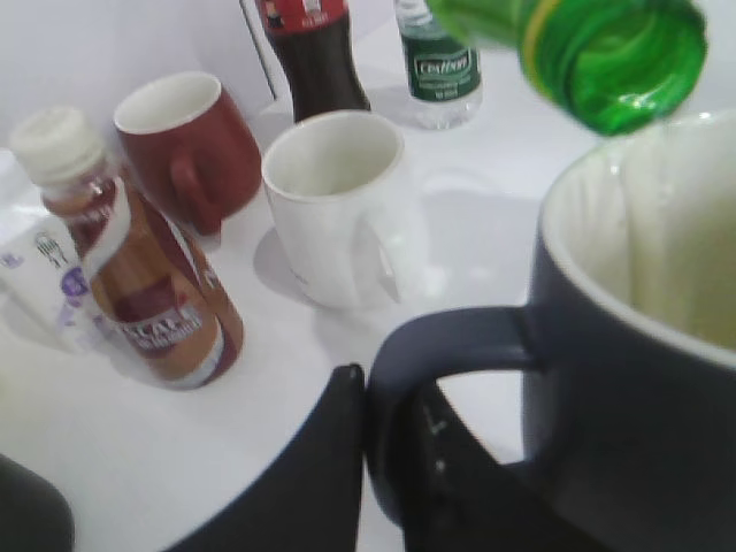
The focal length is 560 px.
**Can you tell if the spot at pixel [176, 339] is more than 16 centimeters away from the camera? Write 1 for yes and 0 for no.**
1

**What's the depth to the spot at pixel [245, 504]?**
7.1 centimeters

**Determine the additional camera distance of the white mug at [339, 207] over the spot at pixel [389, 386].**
19.4 centimeters

